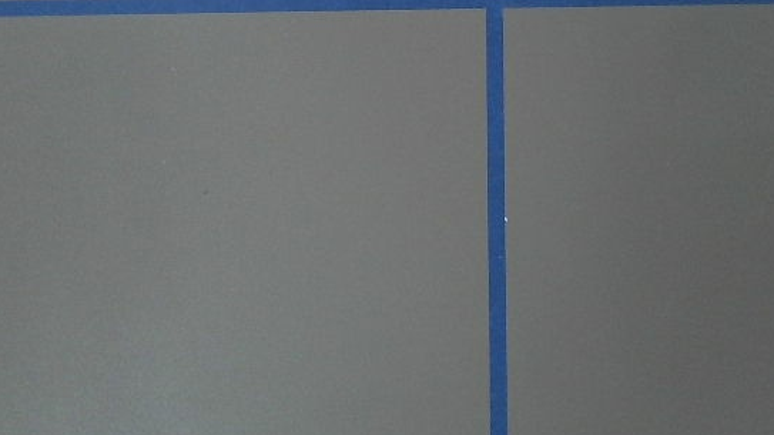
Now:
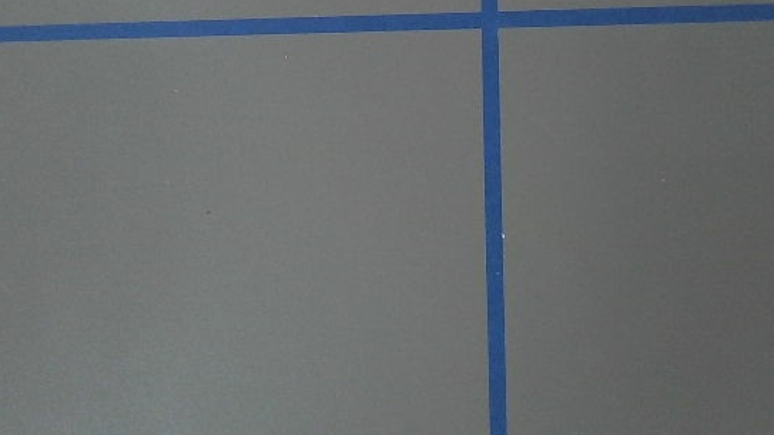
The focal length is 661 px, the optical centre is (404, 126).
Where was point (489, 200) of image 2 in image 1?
[492, 183]
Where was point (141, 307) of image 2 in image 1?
[136, 288]
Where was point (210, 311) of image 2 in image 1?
[206, 293]
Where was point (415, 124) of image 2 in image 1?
[417, 105]
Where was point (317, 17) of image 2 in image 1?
out of view
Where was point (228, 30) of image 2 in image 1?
[227, 7]
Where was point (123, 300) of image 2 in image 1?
[117, 281]
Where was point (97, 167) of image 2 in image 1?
[92, 146]
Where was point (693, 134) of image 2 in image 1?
[699, 118]
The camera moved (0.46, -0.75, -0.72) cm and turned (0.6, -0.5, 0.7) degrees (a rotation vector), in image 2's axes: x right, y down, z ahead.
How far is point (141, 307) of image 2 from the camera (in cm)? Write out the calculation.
Match in image 1: (136, 288)
Lens distortion: small
With the camera's turn undone = (136, 288) rotated by (-0.6, 0.5, -0.7) degrees = (144, 298)
Disparity in y = 298 − 307 = -9 px, too small to triangulate
Estimated depth ≈ 40.4 cm
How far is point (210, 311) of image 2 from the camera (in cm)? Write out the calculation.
Match in image 1: (206, 293)
Lens distortion: small
With the camera's turn undone = (206, 293) rotated by (-0.6, 0.5, -0.7) degrees = (214, 302)
Disparity in y = 302 − 311 = -9 px, too small to triangulate
Estimated depth ≈ 40.2 cm
